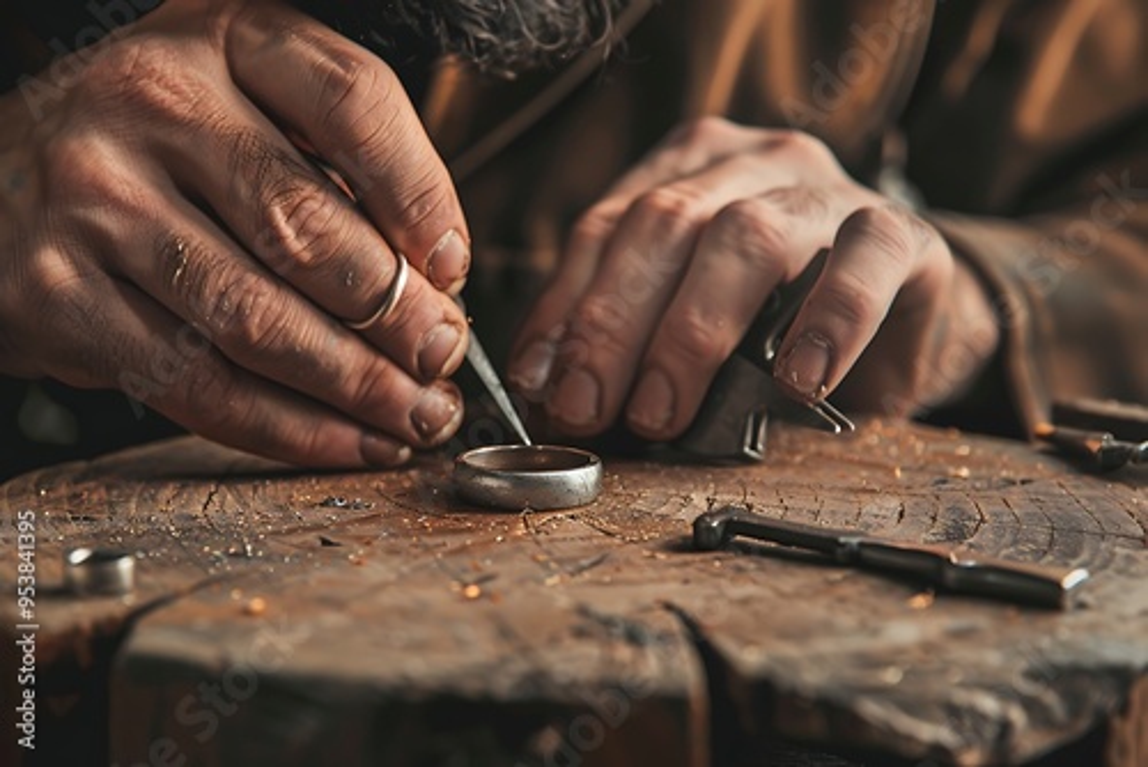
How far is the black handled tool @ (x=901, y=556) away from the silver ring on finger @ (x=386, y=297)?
Best guess: 4.3 inches.

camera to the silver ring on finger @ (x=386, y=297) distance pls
It's about 13.5 inches away.

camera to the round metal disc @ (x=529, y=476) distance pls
It's 12.9 inches away.

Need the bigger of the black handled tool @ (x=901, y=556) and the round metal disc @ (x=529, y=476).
The bigger one is the black handled tool.

